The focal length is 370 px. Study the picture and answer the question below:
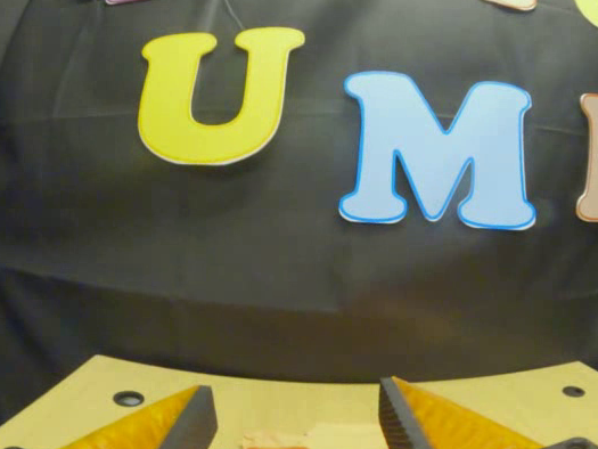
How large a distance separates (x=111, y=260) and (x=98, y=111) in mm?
390

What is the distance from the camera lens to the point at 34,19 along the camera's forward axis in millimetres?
728

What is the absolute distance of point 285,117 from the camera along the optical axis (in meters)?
0.693

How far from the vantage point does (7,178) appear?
2.314ft

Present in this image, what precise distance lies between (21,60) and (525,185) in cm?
136.7

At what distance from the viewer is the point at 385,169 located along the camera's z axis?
2.220 feet

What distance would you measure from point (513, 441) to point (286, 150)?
66.7 centimetres

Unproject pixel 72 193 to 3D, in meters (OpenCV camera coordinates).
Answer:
(-0.509, -0.080, 0.703)

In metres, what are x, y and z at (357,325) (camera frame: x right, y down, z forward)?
(0.115, 0.226, 0.687)

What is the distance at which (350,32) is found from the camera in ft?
2.253

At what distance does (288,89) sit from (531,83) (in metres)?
0.564

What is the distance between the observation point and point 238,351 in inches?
27.26

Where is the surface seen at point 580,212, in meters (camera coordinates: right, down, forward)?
(0.633, -0.031, 0.640)

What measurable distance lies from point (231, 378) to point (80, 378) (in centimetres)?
32.2

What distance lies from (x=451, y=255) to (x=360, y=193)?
23.2 cm

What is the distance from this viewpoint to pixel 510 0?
65.7 centimetres

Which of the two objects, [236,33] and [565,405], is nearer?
[565,405]

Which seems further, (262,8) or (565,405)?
(262,8)

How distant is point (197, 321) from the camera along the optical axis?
27.25 inches

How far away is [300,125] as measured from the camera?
69.3 centimetres
